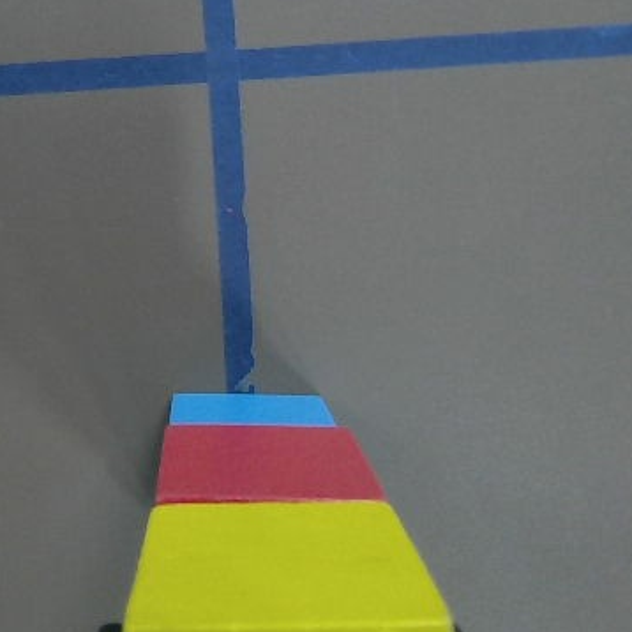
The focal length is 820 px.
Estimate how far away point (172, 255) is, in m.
0.270
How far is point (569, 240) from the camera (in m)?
0.271
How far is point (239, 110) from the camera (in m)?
0.266
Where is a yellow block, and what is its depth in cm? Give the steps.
Position in the image: (249, 571)
Endpoints: (138, 571), (426, 571)
Apparent size = 426 − 138 = 288 px
Real size ≈ 5.2 cm
Distance = focal length × real size ÷ apparent size = 820 × 5.2 ÷ 288 = 14.8 cm
